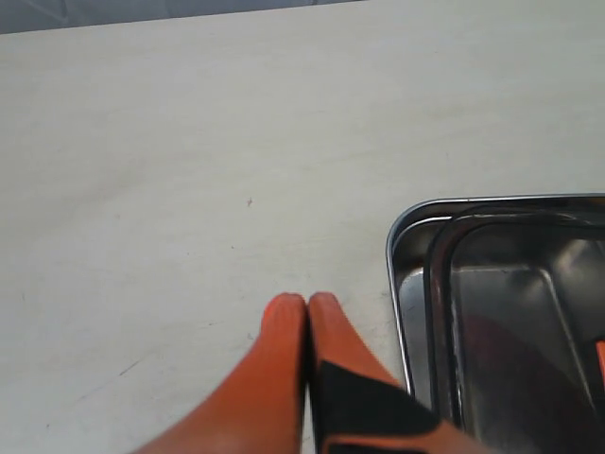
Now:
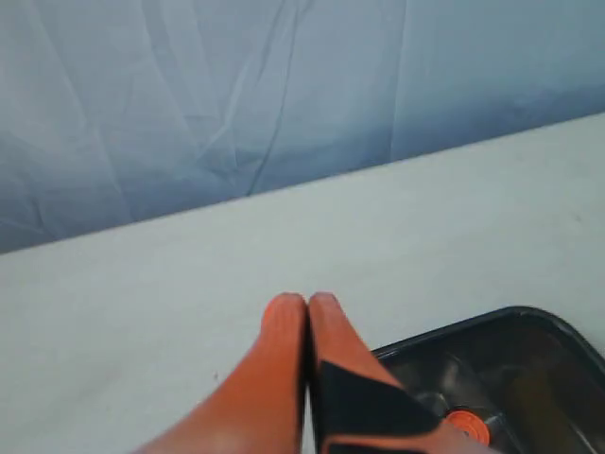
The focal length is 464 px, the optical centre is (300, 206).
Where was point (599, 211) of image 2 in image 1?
out of view
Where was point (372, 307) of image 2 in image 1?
[471, 157]
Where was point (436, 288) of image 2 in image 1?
[559, 146]
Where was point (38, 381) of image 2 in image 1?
[66, 176]
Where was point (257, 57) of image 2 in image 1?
out of view
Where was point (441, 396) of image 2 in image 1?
[548, 272]
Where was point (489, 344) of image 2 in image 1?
out of view
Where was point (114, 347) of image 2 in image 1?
[154, 154]
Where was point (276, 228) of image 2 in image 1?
[359, 48]
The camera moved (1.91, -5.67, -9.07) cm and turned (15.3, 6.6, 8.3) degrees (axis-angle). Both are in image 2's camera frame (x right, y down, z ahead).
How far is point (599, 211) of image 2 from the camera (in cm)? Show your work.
In image 1: out of view, so can't triangulate
Estimated depth ≈ 58.0 cm
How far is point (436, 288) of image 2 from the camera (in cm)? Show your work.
In image 1: (559, 146)
Lens distortion: small
Without the rotation = (559, 146) rotated by (-15.3, -6.6, -8.3) degrees = (489, 239)
Disparity in x = 489 − 436 = 53 px
Pixels from centre = 489 − 300 = 189 px
Depth = (focal length × move right − pixels from centre × move ahead) ÷ disparity = (464 × 1.91 − 189 × (-9.07)) ÷ 53 = (886.24 − (-1714.23)) ÷ 53 = 2600.47 ÷ 53 = 49.1 cm
